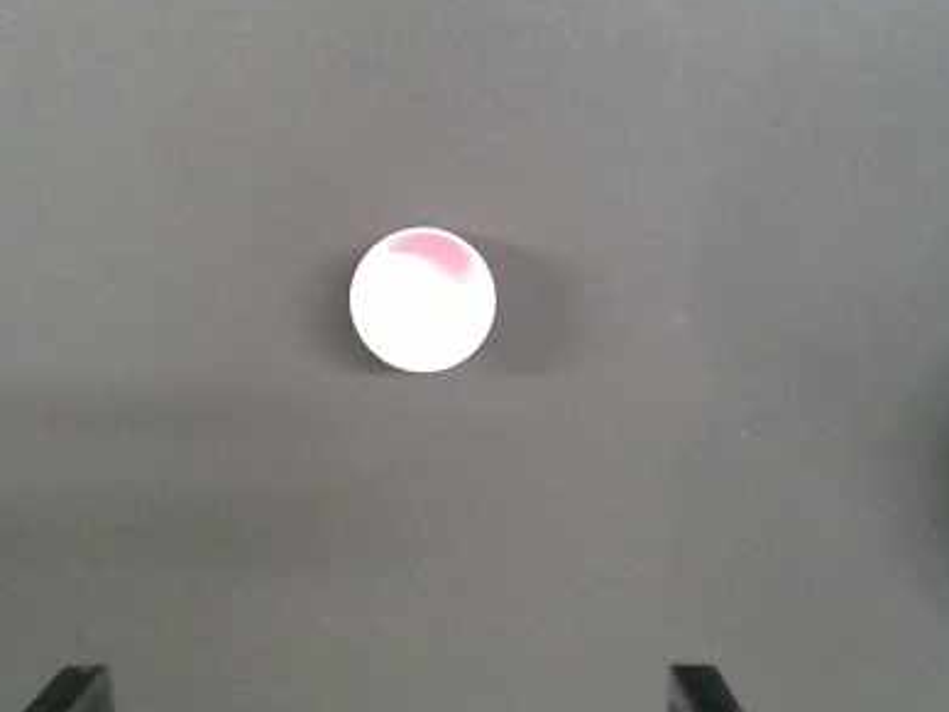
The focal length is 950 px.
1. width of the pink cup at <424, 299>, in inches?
3.2 in.
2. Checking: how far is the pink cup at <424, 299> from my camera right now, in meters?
0.532 m.
